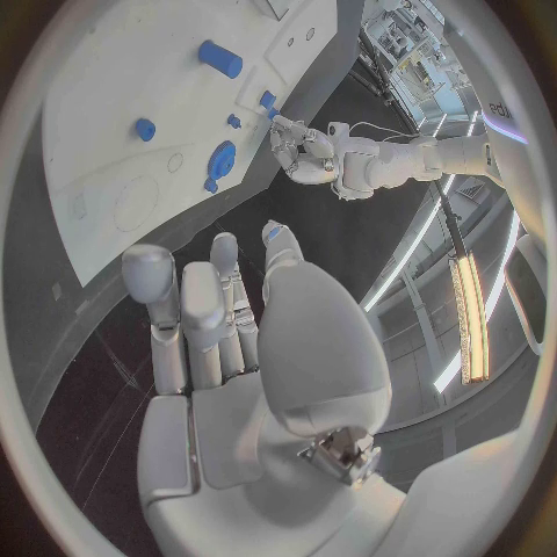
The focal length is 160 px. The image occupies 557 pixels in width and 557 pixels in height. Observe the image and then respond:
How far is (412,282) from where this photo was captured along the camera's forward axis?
214.8 cm

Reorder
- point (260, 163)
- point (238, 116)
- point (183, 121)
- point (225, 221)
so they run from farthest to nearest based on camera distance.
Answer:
point (225, 221) → point (260, 163) → point (238, 116) → point (183, 121)

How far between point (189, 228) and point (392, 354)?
341.4cm

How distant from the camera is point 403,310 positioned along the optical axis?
2472 millimetres

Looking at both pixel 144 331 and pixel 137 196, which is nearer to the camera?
pixel 137 196

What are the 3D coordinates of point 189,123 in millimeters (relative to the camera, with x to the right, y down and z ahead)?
(-95, -141, 132)

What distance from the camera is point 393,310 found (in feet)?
8.741

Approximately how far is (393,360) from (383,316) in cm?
80.8

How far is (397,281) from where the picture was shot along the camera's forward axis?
2.719 m

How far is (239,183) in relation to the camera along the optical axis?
1.392ft

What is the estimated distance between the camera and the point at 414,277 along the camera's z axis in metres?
2.177

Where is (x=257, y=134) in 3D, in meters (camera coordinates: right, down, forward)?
(-0.034, -0.253, 0.289)

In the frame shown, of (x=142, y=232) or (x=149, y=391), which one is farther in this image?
(x=149, y=391)

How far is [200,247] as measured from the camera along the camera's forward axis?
0.852 meters

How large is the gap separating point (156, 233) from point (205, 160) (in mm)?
126

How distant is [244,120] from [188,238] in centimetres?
24.5

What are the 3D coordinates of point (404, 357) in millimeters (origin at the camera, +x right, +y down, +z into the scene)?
(2363, 1145, 2100)

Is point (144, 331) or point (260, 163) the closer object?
point (260, 163)

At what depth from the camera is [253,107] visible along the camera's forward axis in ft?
0.645

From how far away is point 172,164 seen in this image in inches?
6.07

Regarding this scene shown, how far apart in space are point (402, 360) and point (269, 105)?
3.335 m

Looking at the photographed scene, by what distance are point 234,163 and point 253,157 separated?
88 millimetres

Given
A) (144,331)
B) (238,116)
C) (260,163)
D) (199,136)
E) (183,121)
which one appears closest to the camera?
(183,121)
